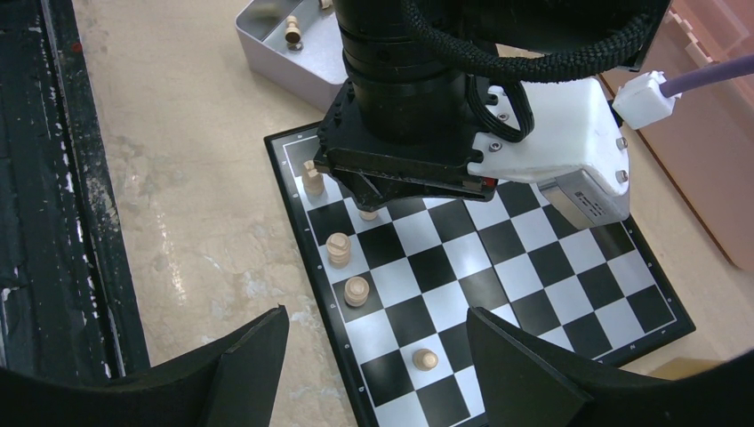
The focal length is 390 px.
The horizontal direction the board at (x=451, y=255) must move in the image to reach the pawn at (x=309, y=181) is left.
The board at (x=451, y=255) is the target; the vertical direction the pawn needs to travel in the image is down.
